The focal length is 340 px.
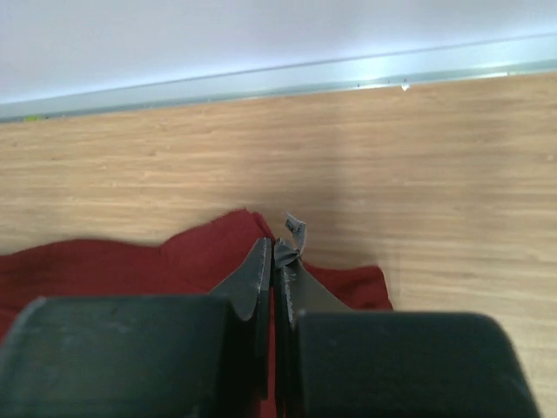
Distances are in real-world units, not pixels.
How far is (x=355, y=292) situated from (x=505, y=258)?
4.52 inches

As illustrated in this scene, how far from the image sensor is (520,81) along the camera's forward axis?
26.4cm

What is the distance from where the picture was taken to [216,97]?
352 millimetres

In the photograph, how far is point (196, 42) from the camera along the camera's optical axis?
0.309 metres

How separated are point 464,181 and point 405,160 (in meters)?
0.048

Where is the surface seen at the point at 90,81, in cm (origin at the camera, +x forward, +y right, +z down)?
(38.9, -21.9, -14.7)

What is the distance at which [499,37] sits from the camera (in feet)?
0.875

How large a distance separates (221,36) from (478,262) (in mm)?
283

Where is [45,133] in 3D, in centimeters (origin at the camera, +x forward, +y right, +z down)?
(43.2, -30.0, -9.6)

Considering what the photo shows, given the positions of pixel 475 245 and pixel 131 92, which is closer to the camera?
pixel 475 245

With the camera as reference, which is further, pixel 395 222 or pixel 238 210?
pixel 238 210

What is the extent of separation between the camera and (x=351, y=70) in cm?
30.5

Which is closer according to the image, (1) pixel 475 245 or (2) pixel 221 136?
(1) pixel 475 245

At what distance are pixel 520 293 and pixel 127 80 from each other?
0.426 meters

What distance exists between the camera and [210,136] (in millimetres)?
349

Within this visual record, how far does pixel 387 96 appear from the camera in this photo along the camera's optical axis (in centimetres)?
29.5

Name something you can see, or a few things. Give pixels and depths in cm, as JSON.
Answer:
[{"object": "pale rail", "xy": [349, 78], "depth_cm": 30.8}]

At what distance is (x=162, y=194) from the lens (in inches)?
14.16
